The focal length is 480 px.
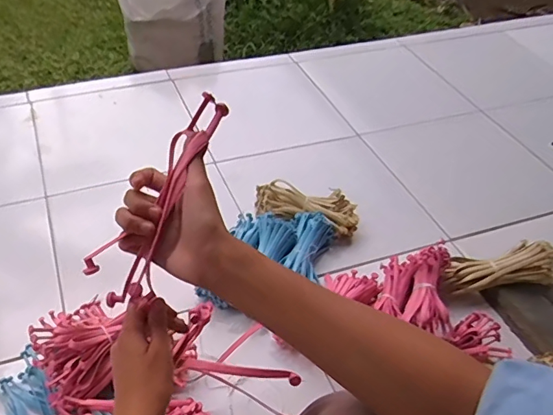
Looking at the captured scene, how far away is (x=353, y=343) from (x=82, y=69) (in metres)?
1.820

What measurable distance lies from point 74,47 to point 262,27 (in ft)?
2.496

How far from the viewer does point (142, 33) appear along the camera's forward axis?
5.146 feet

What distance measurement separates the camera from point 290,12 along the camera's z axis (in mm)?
2047

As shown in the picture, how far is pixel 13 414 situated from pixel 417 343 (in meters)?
0.630

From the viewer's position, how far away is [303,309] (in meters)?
0.348

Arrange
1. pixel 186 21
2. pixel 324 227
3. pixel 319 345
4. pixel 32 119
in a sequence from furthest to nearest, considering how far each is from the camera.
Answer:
pixel 186 21, pixel 32 119, pixel 324 227, pixel 319 345

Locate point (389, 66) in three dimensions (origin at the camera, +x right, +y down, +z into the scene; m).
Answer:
(0.345, -0.430, 1.593)

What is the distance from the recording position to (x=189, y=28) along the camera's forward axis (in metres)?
1.579

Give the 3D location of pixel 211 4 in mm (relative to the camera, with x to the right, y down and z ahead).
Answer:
(-211, -619, 1549)

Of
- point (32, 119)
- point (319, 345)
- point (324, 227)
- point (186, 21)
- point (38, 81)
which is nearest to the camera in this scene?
point (319, 345)

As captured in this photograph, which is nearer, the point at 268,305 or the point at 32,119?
the point at 268,305

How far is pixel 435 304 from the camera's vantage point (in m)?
0.784

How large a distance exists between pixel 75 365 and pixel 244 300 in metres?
0.427

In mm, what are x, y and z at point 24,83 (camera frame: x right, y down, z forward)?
(-932, -451, 1744)

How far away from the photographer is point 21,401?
673 millimetres

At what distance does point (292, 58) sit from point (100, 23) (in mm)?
1043

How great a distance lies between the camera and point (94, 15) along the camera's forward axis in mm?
2114

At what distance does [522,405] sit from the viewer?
10.60 inches

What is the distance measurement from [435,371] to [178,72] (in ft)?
4.241

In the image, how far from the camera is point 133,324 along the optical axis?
387 millimetres

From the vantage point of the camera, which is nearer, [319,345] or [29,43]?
[319,345]
